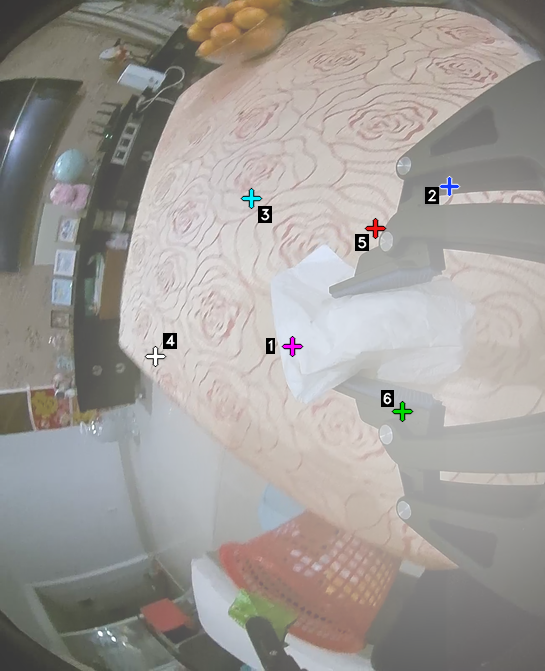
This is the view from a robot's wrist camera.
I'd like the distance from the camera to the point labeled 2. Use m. 0.054
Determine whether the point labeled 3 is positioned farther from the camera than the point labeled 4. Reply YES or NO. NO
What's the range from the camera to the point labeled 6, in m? 0.072
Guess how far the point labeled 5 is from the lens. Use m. 0.171
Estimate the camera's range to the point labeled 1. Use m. 0.115
